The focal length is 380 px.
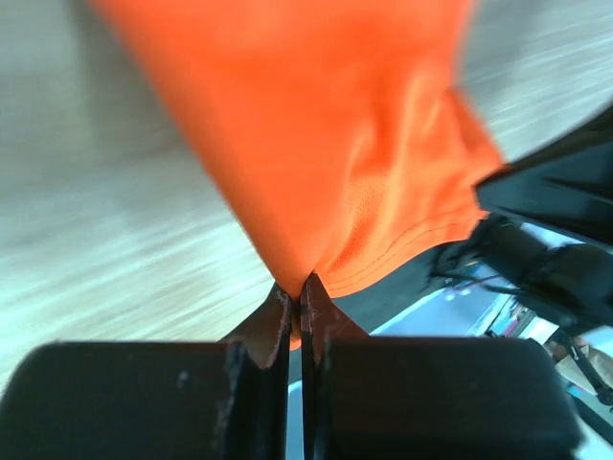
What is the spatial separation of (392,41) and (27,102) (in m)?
0.167

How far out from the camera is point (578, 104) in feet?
1.411

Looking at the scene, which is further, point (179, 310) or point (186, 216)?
point (179, 310)

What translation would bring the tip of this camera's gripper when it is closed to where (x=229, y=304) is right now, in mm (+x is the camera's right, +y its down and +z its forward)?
(-48, 29, 99)

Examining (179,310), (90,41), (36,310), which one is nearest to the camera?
(90,41)

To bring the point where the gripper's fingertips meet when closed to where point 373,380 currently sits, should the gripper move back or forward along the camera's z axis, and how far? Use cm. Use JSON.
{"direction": "back", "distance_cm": 11.7}

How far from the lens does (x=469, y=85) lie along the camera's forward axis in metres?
0.272

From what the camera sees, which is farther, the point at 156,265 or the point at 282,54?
the point at 156,265

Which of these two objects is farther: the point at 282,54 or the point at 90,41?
the point at 282,54

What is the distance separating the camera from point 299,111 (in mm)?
181

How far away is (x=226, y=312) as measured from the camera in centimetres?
25.2

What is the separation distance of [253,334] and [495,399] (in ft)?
0.200

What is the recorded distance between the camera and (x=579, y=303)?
1.184 ft

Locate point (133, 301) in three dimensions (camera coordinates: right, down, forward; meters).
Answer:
(-0.091, 0.036, 0.197)

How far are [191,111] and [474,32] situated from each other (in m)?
0.194

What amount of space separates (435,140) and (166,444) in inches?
9.55

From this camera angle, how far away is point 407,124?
0.723ft

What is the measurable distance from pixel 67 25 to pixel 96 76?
0.016 meters

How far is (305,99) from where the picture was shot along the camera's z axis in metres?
0.181

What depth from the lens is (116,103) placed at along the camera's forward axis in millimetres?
137

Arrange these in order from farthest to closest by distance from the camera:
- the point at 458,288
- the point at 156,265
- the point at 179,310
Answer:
1. the point at 458,288
2. the point at 179,310
3. the point at 156,265

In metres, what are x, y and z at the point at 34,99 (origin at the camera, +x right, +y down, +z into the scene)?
(-0.089, -0.044, 0.122)

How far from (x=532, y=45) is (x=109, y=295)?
1.126ft

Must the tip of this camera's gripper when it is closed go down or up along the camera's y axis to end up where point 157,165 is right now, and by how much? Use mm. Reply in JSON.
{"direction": "up", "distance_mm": 47}

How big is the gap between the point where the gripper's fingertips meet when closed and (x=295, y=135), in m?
0.072

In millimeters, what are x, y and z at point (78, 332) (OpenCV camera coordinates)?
(-115, 50, 186)

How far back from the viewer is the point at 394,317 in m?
0.451
